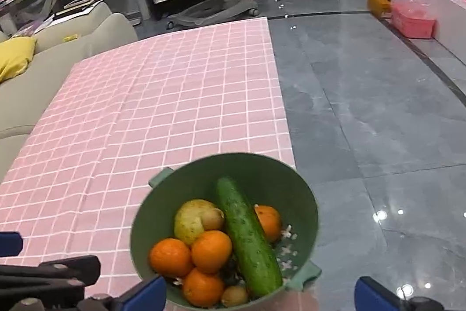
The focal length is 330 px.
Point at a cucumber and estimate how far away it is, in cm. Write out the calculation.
Position in the image: (257, 261)
Edge pixels: (232, 240), (262, 229)
Size in the image = sqrt((262 - 232)^2 + (240 - 229)^2) = 32 px
True size ≈ 3.3 cm
Depth = focal length * true size / size in the image = 330 * 3.3 / 32 = 34.0 cm
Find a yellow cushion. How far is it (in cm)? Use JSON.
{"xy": [3, 67], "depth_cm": 95.7}
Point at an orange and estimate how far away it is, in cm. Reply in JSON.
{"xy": [169, 257], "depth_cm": 33.0}
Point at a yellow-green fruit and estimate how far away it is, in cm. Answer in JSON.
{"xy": [189, 217], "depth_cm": 36.1}
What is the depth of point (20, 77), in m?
0.954
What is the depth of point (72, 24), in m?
1.208
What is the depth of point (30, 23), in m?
1.313
